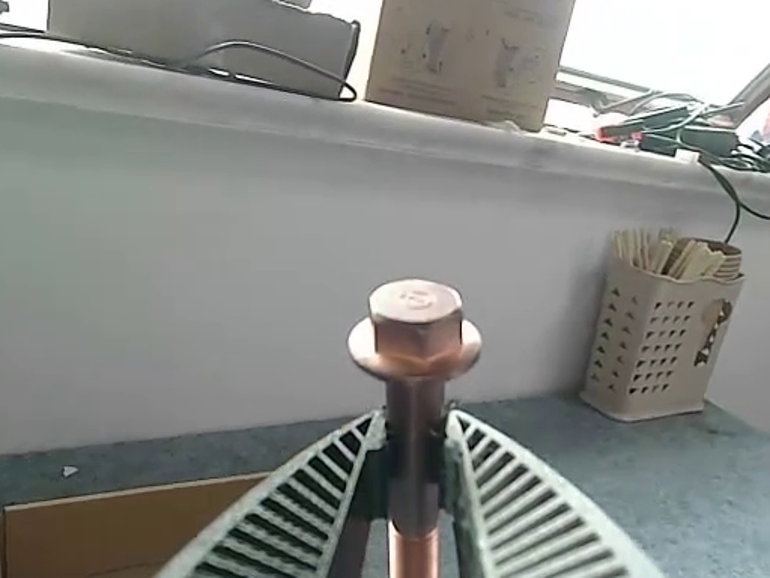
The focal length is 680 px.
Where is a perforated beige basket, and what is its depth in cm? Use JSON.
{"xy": [654, 328], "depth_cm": 65.9}
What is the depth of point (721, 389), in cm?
85.9
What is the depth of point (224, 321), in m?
0.509
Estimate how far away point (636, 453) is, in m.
0.633
